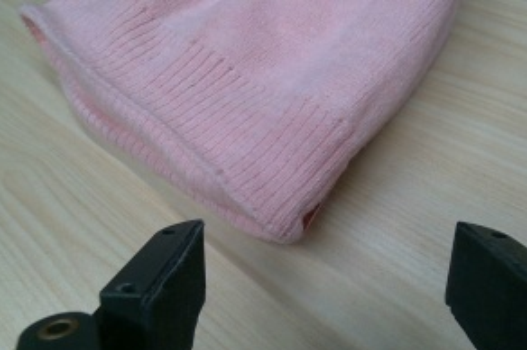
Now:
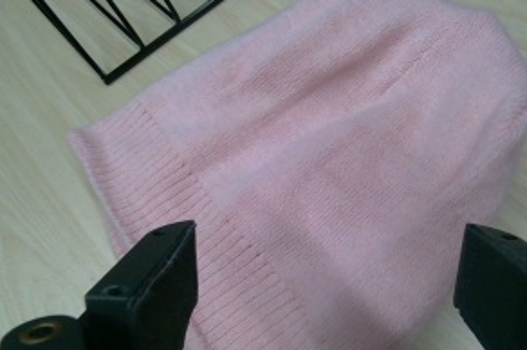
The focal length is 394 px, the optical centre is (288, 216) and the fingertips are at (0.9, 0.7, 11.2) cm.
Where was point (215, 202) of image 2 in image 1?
[180, 33]
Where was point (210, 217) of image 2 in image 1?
[176, 45]
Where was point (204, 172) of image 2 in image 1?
[168, 18]
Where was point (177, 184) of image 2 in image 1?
[140, 27]
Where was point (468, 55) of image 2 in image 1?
out of view
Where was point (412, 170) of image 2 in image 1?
out of view
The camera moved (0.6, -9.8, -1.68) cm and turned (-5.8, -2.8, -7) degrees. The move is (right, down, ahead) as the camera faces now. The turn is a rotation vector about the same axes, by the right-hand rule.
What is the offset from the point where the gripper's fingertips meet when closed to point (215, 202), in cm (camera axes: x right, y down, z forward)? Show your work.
In image 1: (180, 33)
Lens distortion: small
Without the rotation = (180, 33) rotated by (5.8, 2.8, 7) degrees = (221, -27)
Disparity in y = -27 − 202 = -229 px
Pixels from centre = -27 − 216 = -243 px
Depth = (focal length × move down − pixels from centre × move ahead) ÷ disparity = (394 × (-9.8) − (-243) × (-1.68)) ÷ (-229) = (-3861.2 − 408.24) ÷ (-229) = -4269.44 ÷ (-229) = 18.6 cm
Right of the camera = (x − centre x) × depth ÷ focal length = (215 − 288) × 18.6 ÷ 394 = -3.4 cm
Down from the camera = (y − centre y) × depth ÷ focal length = (202 − 216) × 18.6 ÷ 394 = -0.7 cm
From the fingertips = (right, down, depth) − fingertips = (-3.4, -0.7, 18.6) − (0.9, 0.7, 11.2) = (-4.3, -1.4, 7.4) cm
Between the fingers? no
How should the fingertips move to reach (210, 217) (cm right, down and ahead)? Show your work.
In image 1: (176, 45)
Lens distortion: small
Without the rotation = (176, 45) rotated by (5.8, 2.8, 7) degrees = (216, -14)
Disparity in y = -14 − 217 = -231 px
Pixels from centre = -14 − 216 = -230 px
Depth = (focal length × move down − pixels from centre × move ahead) ÷ disparity = (394 × (-9.8) − (-230) × (-1.68)) ÷ (-231) = (-3861.2 − 386.4) ÷ (-231) = -4247.6 ÷ (-231) = 18.4 cm
Right of the camera = (x − centre x) × depth ÷ focal length = (210 − 288) × 18.4 ÷ 394 = -3.6 cm
Down from the camera = (y − centre y) × depth ÷ focal length = (217 − 216) × 18.4 ÷ 394 = 0.0 cm
From the fingertips = (right, down, depth) − fingertips = (-3.6, 0.0, 18.4) − (0.9, 0.7, 11.2) = (-4.5, -0.7, 7.2) cm
Between the fingers? no
